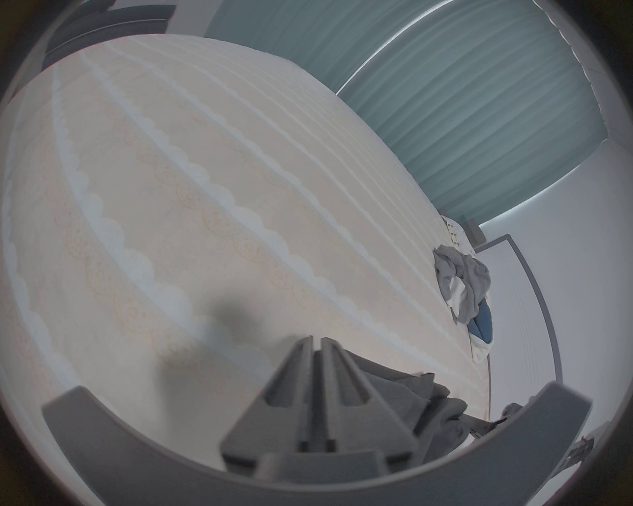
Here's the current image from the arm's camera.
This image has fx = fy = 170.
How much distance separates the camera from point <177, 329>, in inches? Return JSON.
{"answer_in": 2.8}
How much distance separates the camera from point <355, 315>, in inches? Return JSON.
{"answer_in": 6.1}
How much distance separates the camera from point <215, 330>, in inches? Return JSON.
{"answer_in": 3.3}
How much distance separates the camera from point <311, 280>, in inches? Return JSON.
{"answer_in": 5.5}
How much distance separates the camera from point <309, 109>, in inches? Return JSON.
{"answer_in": 13.1}
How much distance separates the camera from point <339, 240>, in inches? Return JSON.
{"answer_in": 7.2}
